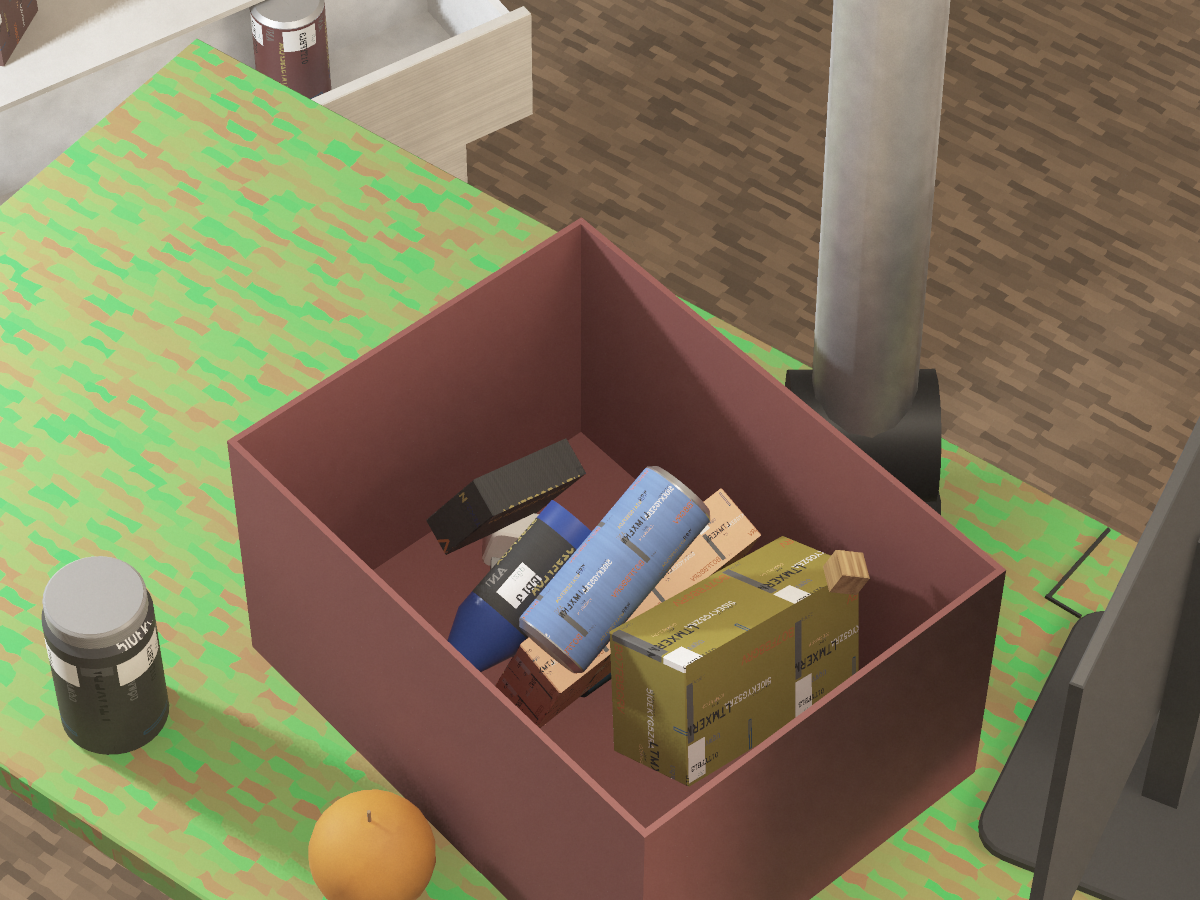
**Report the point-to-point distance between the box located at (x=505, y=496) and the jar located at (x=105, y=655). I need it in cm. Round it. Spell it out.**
Twenty-eight centimetres.

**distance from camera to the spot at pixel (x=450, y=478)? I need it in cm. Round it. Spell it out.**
Two hundred thirty-eight centimetres.

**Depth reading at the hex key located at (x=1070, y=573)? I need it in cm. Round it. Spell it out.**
Two hundred thirty-nine centimetres.

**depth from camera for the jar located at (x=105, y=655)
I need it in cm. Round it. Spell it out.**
Two hundred twenty centimetres.

